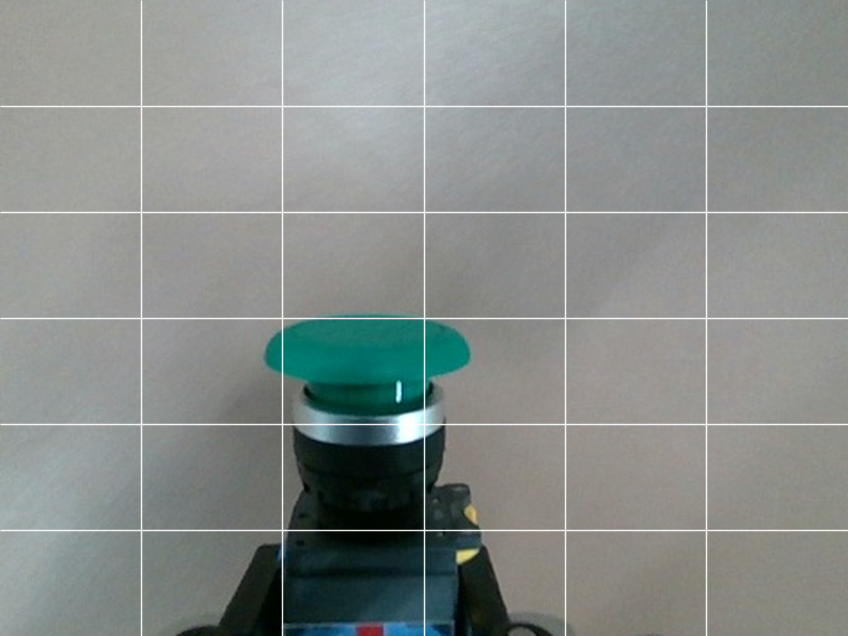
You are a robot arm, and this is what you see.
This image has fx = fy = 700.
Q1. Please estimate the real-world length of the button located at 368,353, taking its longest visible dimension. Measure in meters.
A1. 0.037

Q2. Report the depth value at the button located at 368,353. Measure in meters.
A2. 0.126

